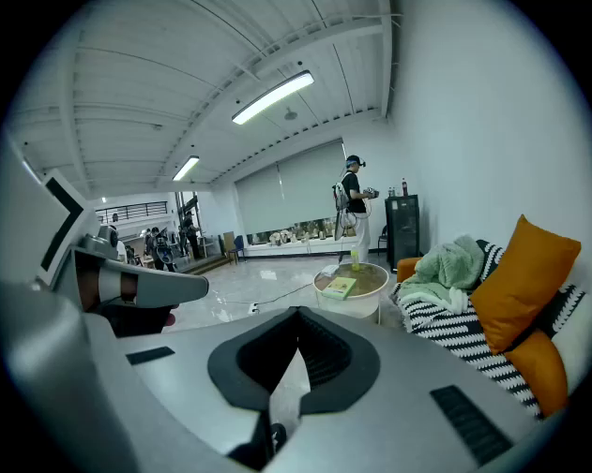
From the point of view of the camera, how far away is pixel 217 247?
16.200 feet

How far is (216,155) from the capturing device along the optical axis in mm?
2973

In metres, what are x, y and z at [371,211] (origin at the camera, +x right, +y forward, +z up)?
(1.477, 2.563, 0.506)

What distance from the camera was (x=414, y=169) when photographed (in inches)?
65.40

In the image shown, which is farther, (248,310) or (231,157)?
(231,157)

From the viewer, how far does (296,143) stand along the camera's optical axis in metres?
2.989

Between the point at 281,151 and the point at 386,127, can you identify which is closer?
the point at 386,127

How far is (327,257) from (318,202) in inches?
50.44

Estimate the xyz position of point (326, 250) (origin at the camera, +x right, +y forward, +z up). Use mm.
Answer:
(718, 3206, -327)

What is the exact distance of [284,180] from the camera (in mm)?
3504

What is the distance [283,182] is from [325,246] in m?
1.952

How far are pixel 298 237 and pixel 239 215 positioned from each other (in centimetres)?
215.2

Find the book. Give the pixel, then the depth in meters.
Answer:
[339,288], 0.885 meters

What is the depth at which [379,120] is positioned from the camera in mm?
2116

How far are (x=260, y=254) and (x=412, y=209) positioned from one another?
3792 mm

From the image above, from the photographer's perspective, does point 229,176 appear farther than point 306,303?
Yes

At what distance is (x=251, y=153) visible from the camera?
3.384 metres

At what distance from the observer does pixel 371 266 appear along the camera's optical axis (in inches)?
44.68
